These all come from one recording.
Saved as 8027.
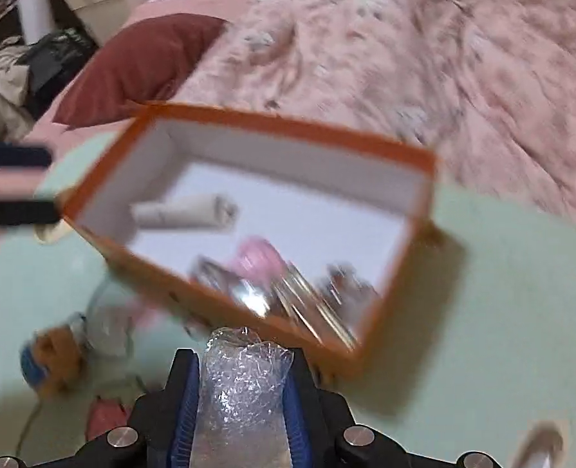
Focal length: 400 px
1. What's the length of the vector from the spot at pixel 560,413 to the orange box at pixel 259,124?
About 10.8 in apart.
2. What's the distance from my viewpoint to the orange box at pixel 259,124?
It's about 10.8 in away.
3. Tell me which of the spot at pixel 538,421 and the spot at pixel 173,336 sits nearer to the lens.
It's the spot at pixel 538,421.
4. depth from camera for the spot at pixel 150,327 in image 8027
Around 10.6 in.
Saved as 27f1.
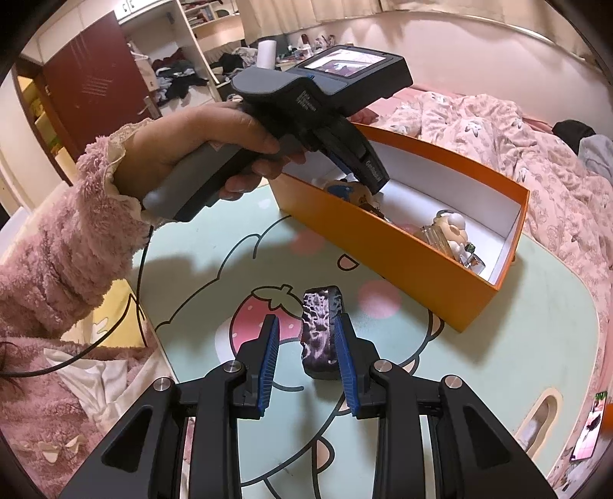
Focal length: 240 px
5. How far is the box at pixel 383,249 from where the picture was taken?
Approximately 6.5 in.
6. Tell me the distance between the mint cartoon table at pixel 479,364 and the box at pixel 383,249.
roughly 4.7 in
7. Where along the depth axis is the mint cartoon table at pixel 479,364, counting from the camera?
Close to 5.1 in.
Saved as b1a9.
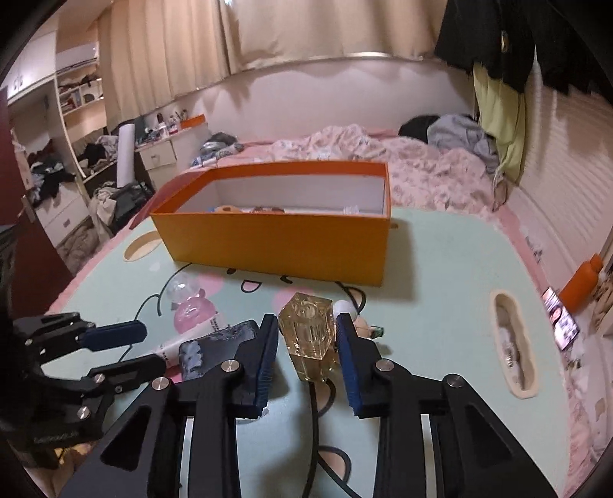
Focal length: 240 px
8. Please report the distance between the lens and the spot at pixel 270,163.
Maybe 10.9 in.
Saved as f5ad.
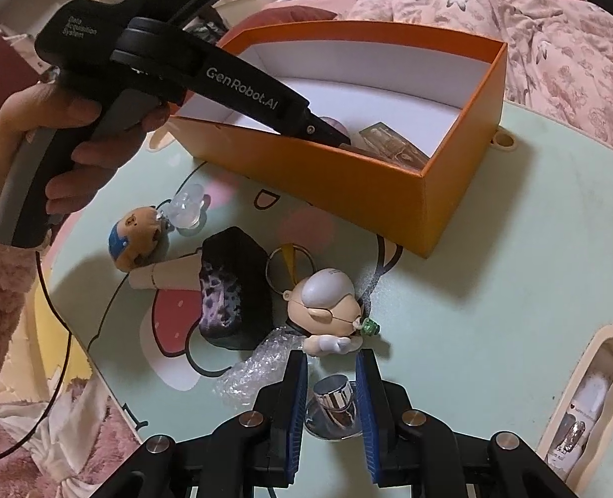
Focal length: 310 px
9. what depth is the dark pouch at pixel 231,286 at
Looks like 5.6 in.
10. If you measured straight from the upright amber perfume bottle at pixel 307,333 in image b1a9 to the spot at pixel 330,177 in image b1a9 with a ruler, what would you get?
The distance is about 8.5 in.
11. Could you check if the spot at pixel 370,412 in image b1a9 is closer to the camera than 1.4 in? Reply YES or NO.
NO
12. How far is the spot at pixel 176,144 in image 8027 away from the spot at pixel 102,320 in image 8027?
About 6.8 in.
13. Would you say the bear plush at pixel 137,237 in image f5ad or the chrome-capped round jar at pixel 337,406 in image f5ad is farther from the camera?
The bear plush, it's more distant.
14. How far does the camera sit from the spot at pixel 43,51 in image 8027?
The depth is 57.6 in.
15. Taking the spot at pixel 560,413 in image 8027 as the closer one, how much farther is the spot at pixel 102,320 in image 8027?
Close to 4.2 in.
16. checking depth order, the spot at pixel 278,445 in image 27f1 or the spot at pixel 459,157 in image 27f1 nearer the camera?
The spot at pixel 278,445 in image 27f1 is nearer the lens.
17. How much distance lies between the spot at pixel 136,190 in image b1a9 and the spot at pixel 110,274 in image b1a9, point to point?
It comes to 66.7 in.
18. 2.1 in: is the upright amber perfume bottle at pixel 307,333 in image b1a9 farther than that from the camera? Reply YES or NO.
YES
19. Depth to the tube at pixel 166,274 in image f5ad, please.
The tube at pixel 166,274 in image f5ad sits about 7.8 in away.
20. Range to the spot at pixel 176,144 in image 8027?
The camera is 13.8 in from the spot at pixel 176,144 in image 8027.
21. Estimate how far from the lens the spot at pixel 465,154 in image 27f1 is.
I'd estimate 16.9 in.
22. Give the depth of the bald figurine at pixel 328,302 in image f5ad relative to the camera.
Maybe 5.1 in.
